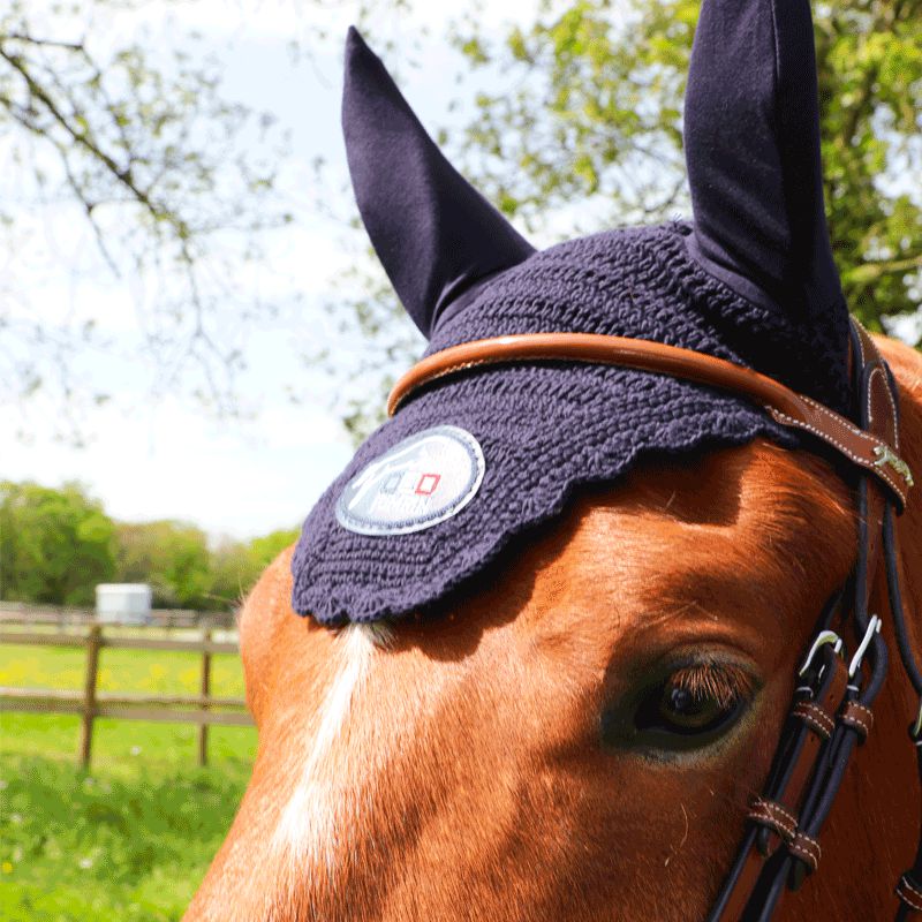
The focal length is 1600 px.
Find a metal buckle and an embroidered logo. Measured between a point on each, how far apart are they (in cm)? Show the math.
Metal buckle: pixel (863, 645), depth: about 72.8 cm
Embroidered logo: pixel (414, 484), depth: about 72.5 cm
Difference in the image plane: about 21.8 cm
Depth difference = 72.8 - 72.5 = 0.3 cm
Total distance = sqrt(difference in the image plane^2 + depth difference^2) = sqrt(21.8^2 + 0.3^2) = 21.8 cm
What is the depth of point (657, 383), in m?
0.735
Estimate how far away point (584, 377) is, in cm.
73.7
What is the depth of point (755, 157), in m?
0.727
